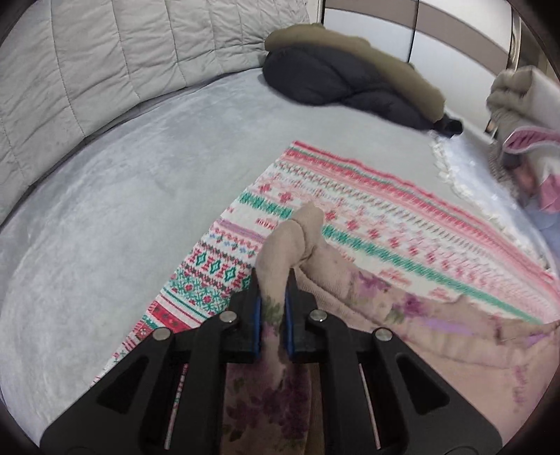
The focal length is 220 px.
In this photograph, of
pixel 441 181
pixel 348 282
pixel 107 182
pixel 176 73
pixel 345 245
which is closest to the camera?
pixel 348 282

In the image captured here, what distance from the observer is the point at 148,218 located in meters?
0.21

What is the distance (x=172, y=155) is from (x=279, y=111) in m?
0.23

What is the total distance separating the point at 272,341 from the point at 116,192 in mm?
274

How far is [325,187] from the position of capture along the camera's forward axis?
260 millimetres

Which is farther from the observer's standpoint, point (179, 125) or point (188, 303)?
point (179, 125)

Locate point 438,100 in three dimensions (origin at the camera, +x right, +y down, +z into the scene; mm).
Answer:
(409, -295, 345)

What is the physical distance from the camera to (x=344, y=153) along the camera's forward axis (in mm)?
309

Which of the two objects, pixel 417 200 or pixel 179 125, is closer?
pixel 417 200

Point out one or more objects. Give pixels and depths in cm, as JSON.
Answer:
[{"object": "patterned blanket", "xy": [368, 217], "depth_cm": 23.3}, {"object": "floral garment", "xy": [402, 308], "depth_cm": 14.0}, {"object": "bed", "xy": [104, 209], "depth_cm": 21.5}]

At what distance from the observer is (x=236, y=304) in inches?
3.48

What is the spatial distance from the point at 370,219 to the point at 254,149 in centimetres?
18.7

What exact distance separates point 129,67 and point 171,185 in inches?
11.73

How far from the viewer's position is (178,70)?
368 millimetres

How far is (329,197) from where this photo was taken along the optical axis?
0.25m

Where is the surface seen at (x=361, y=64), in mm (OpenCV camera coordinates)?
(203, -354, 359)

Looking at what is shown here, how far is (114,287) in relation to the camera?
0.522 feet

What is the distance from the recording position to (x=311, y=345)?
65 millimetres
